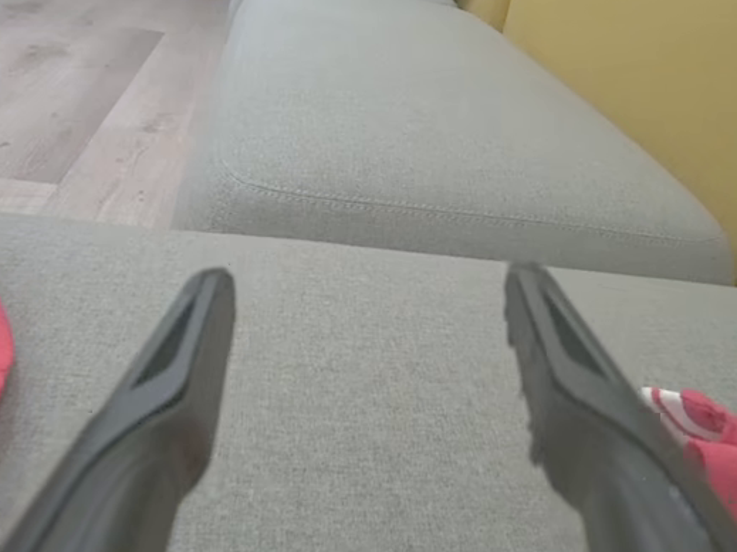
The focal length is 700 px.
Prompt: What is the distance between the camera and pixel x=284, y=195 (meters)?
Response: 0.607 m.

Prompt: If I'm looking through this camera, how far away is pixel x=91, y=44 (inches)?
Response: 78.1 in.

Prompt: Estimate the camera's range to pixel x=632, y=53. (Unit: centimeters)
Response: 100.8 cm.

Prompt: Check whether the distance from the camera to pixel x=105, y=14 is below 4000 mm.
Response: Yep.

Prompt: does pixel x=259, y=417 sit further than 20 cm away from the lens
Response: Yep.

